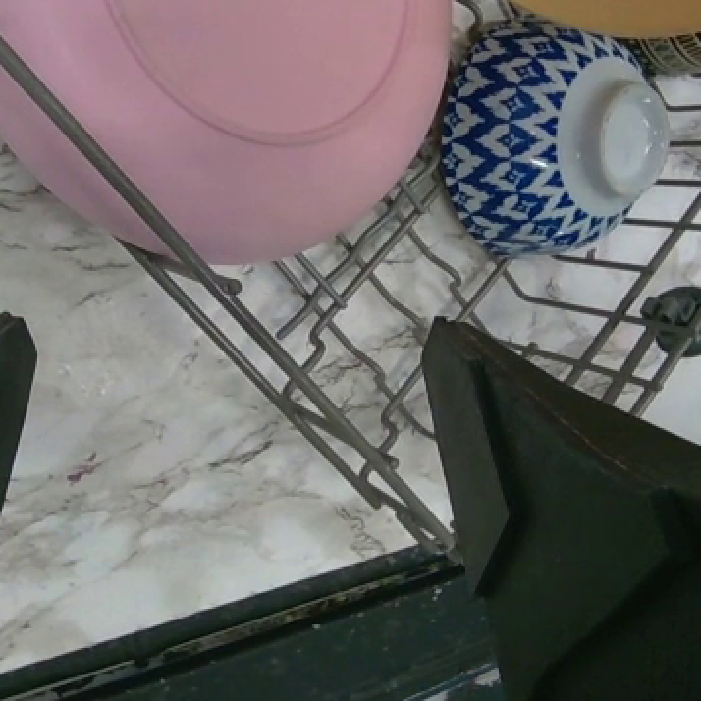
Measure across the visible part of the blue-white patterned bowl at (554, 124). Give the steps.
True size ≈ 9.9 cm
Edges: (442, 138), (668, 138)
Size in the image = 668 − 442 = 226 px
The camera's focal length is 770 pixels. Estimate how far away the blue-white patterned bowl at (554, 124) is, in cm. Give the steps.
Depth = focal length × true size / size in the image = 770 × 9.9 / 226 = 33.7 cm
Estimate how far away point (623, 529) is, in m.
0.072
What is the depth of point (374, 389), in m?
0.365
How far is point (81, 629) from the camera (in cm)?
30.9
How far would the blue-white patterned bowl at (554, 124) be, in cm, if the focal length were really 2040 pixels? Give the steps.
Depth = focal length × true size / size in the image = 2040 × 9.9 / 226 = 89.4 cm
